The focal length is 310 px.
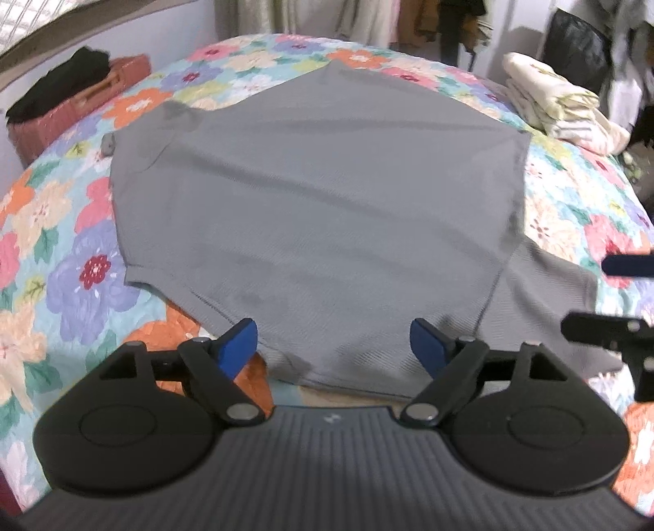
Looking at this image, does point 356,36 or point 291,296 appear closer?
point 291,296

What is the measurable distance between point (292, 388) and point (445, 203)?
295mm

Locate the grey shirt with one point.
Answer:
(319, 196)

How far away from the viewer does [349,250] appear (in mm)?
322

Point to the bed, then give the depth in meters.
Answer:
(82, 278), 0.271 meters

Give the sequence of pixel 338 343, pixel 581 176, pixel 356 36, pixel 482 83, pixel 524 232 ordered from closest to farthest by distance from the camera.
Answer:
pixel 338 343
pixel 524 232
pixel 581 176
pixel 482 83
pixel 356 36

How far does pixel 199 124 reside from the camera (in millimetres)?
447

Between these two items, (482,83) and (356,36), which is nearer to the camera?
(482,83)

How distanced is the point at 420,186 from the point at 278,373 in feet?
0.97

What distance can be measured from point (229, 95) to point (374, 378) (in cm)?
58.0

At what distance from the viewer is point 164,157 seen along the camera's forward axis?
39.5 cm

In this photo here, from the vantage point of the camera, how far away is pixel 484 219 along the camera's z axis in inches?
14.52

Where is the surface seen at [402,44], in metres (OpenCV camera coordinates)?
(0.309, -0.888, 1.035)

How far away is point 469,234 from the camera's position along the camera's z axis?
13.77 inches

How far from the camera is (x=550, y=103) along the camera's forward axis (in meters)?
0.54

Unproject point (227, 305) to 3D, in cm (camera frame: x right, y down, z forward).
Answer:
(-9.6, 4.6, 27.4)

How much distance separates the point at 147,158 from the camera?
15.48 inches

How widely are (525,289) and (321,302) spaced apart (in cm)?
23.6

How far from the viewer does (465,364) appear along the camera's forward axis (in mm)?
80
